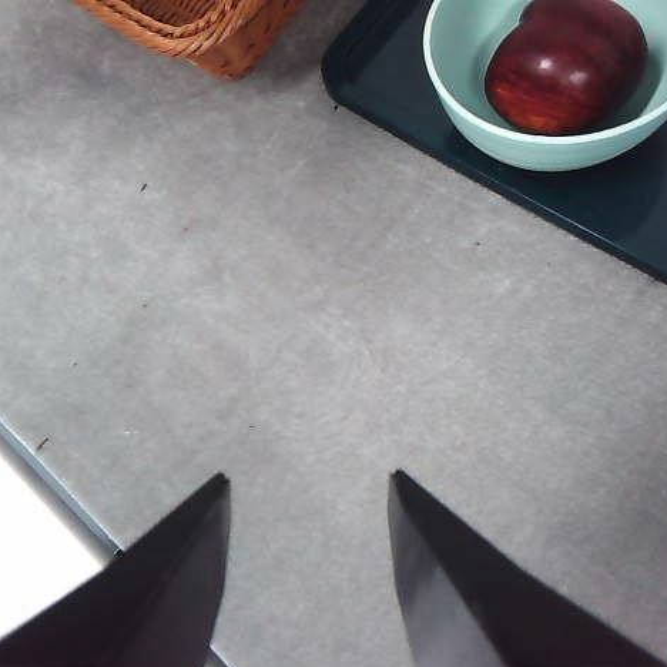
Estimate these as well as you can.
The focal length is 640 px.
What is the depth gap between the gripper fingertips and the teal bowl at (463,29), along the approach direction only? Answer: 24.5 cm.
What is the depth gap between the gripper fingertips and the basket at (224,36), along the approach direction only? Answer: 25.7 cm.
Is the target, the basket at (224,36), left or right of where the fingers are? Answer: Left.
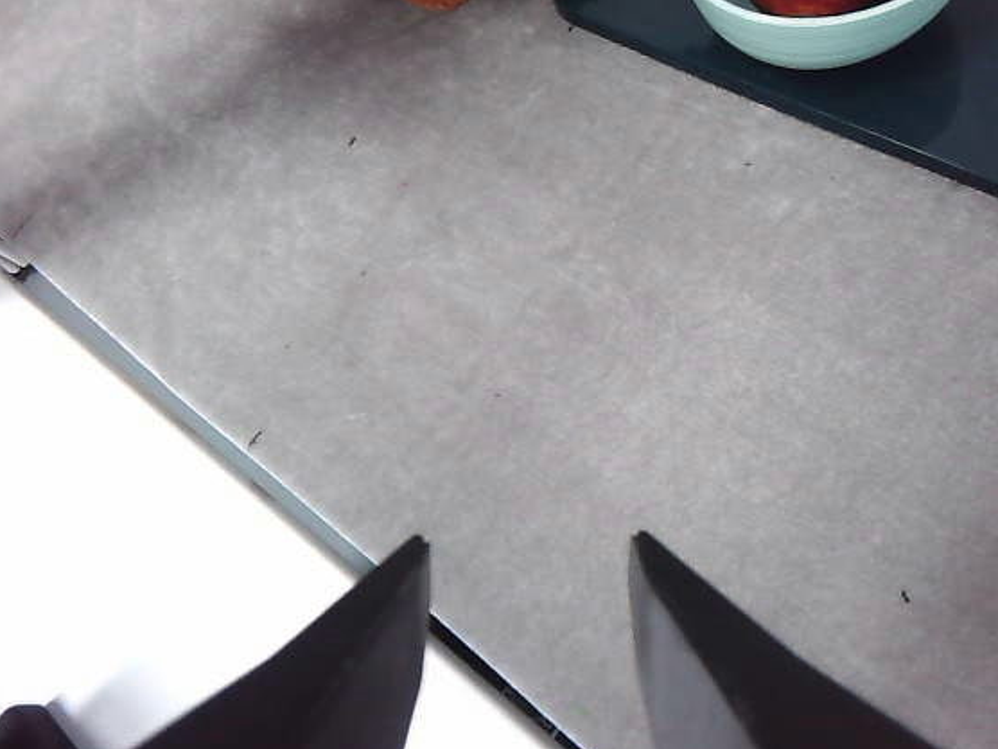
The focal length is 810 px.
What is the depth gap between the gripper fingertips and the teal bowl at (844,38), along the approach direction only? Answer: 21.4 cm.
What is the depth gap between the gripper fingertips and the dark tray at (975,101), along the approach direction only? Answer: 23.1 cm.
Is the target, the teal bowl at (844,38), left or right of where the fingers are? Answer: Right.
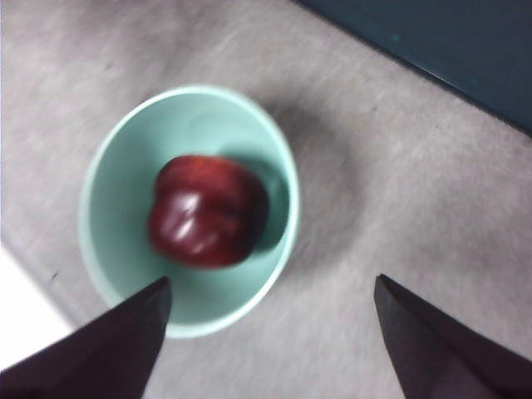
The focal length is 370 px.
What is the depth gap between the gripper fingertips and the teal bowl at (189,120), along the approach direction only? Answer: 10.2 cm.
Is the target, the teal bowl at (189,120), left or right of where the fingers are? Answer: Left.
